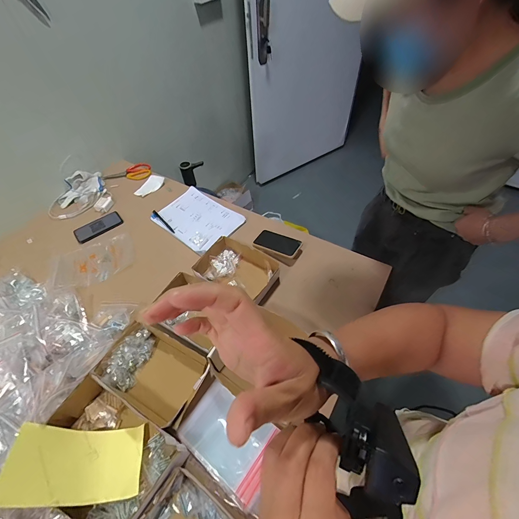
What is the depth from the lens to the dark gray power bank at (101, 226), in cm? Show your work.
Edge pixels: (75, 238), (120, 216)
True size across the line of sight ≈ 18.3 cm
Size in the image = √((120 − 75)² + (238 − 216)²) = 50 px
Focal length ≈ 280 px
Distance = focal length × true size ÷ size in the image = 280 × 18.3 ÷ 50 = 102.5 cm
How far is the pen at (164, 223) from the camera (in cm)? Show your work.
Edge pixels: (151, 213), (174, 231)
True size across the line of sight ≈ 10.7 cm
Size in the image = √((174 − 151)² + (231 − 213)²) = 29 px
Distance = focal length × true size ÷ size in the image = 280 × 10.7 ÷ 29 = 103.3 cm
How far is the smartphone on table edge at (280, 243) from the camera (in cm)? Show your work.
Edge pixels: (256, 237), (299, 250)
True size across the line of sight ≈ 14.4 cm
Size in the image = √((299 − 256)² + (250 − 237)²) = 45 px
Distance = focal length × true size ÷ size in the image = 280 × 14.4 ÷ 45 = 89.6 cm
